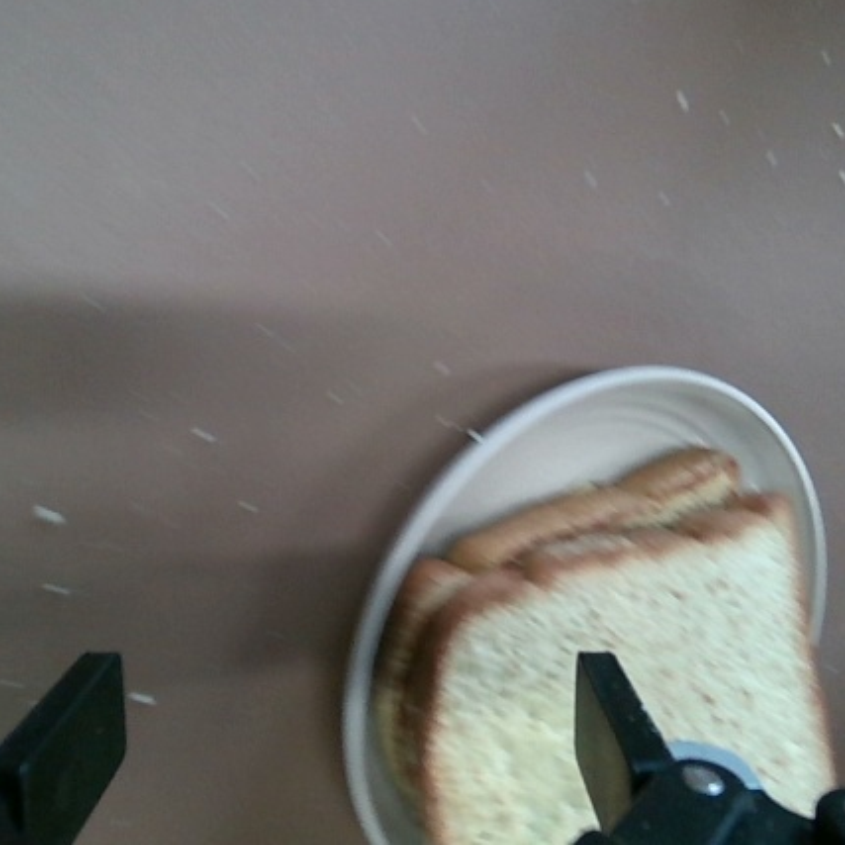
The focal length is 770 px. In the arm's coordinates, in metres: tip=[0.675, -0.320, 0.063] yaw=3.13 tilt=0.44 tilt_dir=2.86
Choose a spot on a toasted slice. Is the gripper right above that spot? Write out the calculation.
Toasted slice: at (699, 608)
Going straight down, the gripper lands at: (264, 543)
Error right in the picture ≈ 0.130 m
Error up in the picture ≈ -0.030 m
Picture right, in the arm's axes = (cos(yaw), sin(yaw)) = (cos(3.13), sin(3.13)) = (-1.000, 0.012)
Picture up, in the arm's axes = (-sin(yaw), cos(yaw)) = (-0.012, -1.000)
Move = error right * picture right + error up * picture up = 0.130 * (-1.000, 0.012) + (-0.030) * (-0.012, -1.000) = (-0.130, 0.032) m
Target = tip + move = (0.675, -0.320) + (-0.130, 0.032) = (0.545, -0.288) m
Length of the move = sqrt((-0.130)^2 + 0.032^2) = 0.134 m
Lined up (within 0.02 m)? 0.134 >= 0.02, so no
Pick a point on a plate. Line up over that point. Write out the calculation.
Plate: at (594, 428)
Going straight down, the gripper lands at: (264, 543)
Error right in the picture ≈ 0.112 m
Error up in the picture ≈ 0.024 m
Picture right, in the arm's axes = (cos(yaw), sin(yaw)) = (cos(3.13), sin(3.13)) = (-1.000, 0.012)
Picture up, in the arm's axes = (-sin(yaw), cos(yaw)) = (-0.012, -1.000)
Move = error right * picture right + error up * picture up = 0.112 * (-1.000, 0.012) + 0.024 * (-0.012, -1.000) = (-0.112, -0.023) m
Target = tip + move = (0.675, -0.320) + (-0.112, -0.023) = (0.563, -0.343) m
Length of the move = sqrt((-0.112)^2 + (-0.023)^2) = 0.114 m
Already lined up (within 0.02 m)? 0.114 >= 0.02, so no
